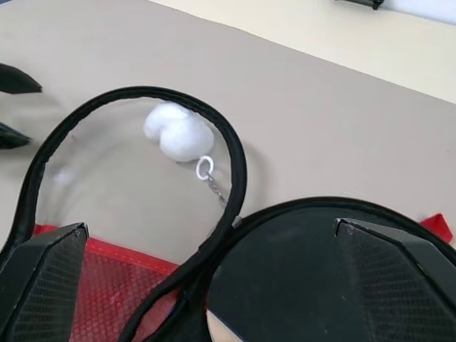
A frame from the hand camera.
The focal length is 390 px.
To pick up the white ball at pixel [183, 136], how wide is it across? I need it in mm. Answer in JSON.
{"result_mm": 59}

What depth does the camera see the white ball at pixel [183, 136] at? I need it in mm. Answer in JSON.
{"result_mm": 327}

